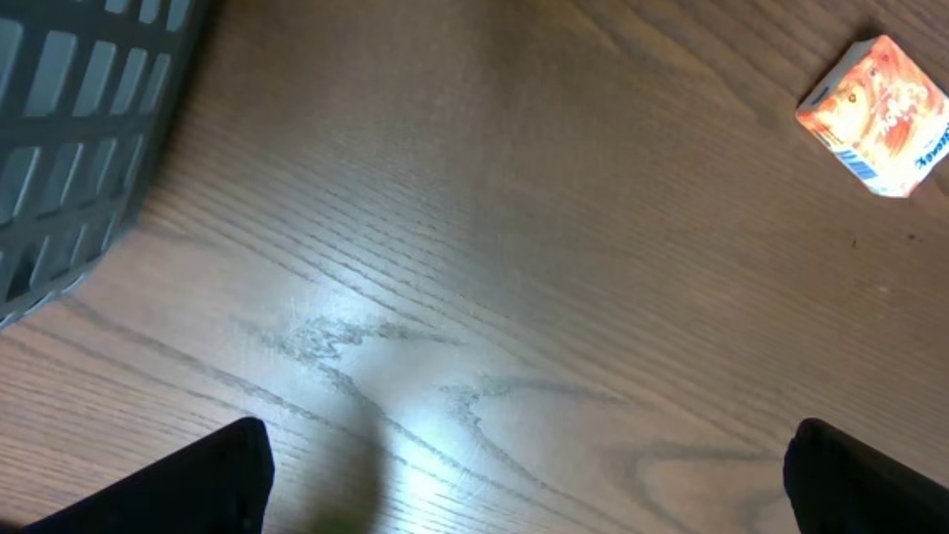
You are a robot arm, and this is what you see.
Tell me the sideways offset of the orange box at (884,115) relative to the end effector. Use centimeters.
Just about 18.6 centimeters to the right.

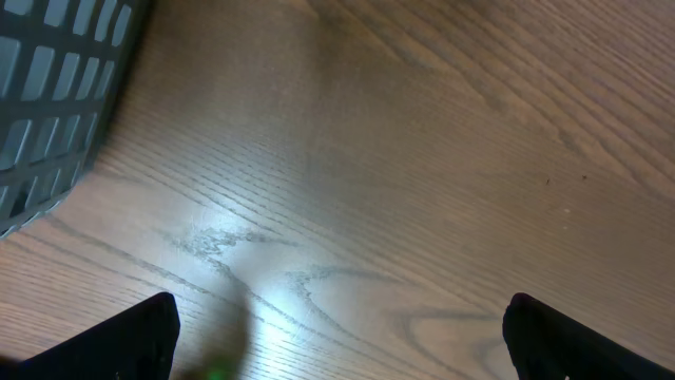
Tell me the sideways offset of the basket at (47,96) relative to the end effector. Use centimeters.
Just about 14.3 centimeters to the left.

